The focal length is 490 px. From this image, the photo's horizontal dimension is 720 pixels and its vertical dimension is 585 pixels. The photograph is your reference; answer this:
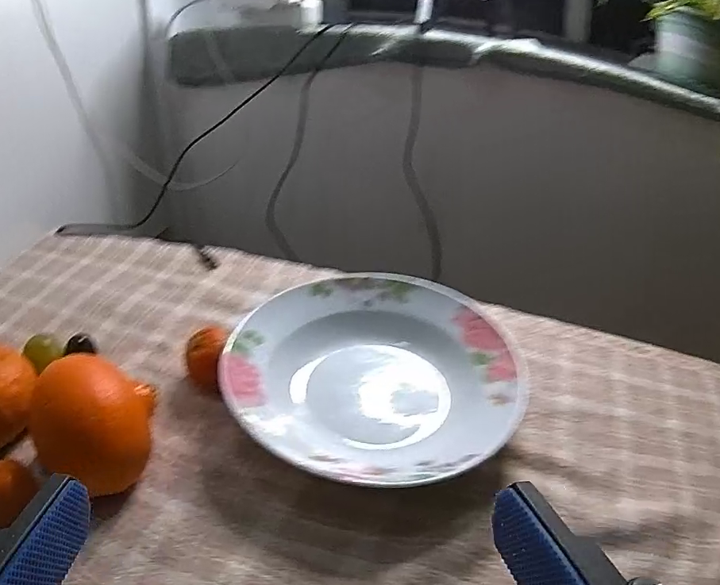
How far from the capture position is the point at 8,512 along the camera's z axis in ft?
0.60

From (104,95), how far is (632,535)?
72.9cm

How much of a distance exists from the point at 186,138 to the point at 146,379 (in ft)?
1.61

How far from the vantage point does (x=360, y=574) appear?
0.658 ft

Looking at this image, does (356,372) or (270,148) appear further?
(270,148)

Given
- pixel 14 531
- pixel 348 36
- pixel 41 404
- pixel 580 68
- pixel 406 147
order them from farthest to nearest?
pixel 406 147 → pixel 348 36 → pixel 580 68 → pixel 41 404 → pixel 14 531

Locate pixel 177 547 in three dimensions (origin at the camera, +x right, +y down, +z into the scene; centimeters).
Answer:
(-8.6, 12.3, 20.2)

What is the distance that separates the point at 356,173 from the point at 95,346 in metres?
0.43

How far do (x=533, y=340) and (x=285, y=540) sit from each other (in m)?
0.24

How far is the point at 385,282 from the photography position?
35.7 centimetres

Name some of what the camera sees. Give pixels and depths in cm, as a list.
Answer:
- plate [510,389]: 27.4 cm

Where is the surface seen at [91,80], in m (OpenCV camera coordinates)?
(-0.339, -0.292, 0.533)

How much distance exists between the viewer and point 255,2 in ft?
1.84

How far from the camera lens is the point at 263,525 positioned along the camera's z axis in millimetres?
221

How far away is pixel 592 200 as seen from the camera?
1.913ft

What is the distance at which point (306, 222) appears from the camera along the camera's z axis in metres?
0.71

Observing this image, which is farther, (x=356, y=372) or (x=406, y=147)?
(x=406, y=147)

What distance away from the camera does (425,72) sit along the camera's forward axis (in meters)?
0.56
